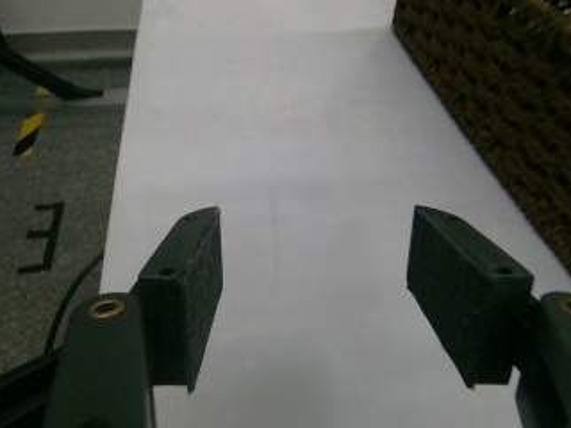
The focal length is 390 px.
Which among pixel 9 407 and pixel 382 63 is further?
pixel 382 63

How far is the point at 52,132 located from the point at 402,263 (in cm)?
121.1

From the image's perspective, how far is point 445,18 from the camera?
23.6 centimetres

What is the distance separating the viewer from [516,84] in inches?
7.44

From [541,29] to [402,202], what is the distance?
9.6 cm

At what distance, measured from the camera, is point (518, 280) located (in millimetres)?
70

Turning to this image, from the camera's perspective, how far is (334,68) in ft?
0.89

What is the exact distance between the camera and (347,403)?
139mm

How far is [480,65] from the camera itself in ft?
0.69

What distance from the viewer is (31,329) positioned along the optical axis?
2.483ft

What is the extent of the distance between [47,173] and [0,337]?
443 millimetres

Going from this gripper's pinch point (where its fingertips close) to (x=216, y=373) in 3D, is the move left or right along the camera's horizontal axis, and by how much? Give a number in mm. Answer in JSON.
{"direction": "left", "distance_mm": 33}

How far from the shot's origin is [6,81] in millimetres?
1247

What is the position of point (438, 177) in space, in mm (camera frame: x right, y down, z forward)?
(82, -20, 210)

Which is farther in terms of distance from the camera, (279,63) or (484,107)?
(279,63)

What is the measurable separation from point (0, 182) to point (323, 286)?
111.6 cm

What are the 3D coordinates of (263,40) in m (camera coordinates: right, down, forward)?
(-0.017, -0.131, 0.290)

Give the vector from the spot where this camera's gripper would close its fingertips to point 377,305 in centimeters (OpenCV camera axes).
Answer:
(3.1, 3.1, 5.0)

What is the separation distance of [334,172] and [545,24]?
113 mm

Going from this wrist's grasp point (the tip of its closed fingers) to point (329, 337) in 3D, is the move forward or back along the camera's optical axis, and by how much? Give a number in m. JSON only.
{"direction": "forward", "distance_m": 0.040}

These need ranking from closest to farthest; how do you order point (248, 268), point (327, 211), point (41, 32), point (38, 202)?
1. point (248, 268)
2. point (327, 211)
3. point (38, 202)
4. point (41, 32)

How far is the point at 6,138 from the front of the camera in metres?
1.08

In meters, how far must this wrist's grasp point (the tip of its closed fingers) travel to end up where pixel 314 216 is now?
0.08

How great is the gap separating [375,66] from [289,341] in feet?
0.68

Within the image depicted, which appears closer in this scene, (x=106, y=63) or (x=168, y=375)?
(x=168, y=375)

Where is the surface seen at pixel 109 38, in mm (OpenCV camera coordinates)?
(-619, -619, 1343)

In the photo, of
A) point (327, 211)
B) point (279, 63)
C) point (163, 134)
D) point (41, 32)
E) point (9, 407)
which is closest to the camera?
point (9, 407)
